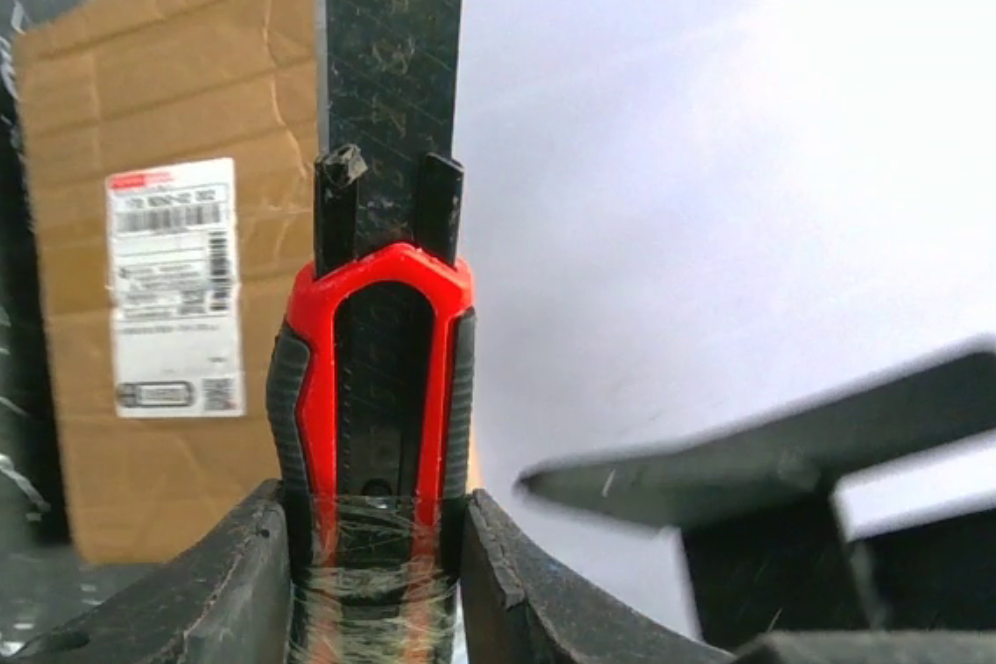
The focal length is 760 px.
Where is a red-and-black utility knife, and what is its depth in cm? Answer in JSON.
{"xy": [371, 356], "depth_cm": 11.9}
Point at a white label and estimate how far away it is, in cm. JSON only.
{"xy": [170, 205], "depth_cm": 38.0}
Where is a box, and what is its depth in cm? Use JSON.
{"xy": [167, 79], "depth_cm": 37.9}
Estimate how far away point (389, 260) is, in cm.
11.0
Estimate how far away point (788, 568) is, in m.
0.21
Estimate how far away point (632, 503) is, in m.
0.21
